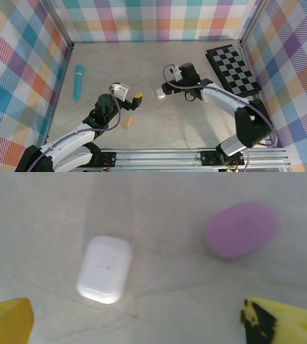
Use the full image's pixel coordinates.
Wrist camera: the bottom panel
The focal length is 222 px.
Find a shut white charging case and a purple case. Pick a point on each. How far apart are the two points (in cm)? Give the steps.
Shut white charging case: at (105, 269), depth ≈ 20.0 cm
Purple case: at (243, 228), depth ≈ 18.0 cm
Difference across the image ≈ 12.1 cm
Depth difference = 20.0 − 18.0 = 2.0 cm
Total distance = √(difference across the image² + depth difference²) = √(12.1² + 2.0²) = 12.3 cm
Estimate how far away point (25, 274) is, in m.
0.233
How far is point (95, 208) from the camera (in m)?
0.240
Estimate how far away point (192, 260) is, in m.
0.205
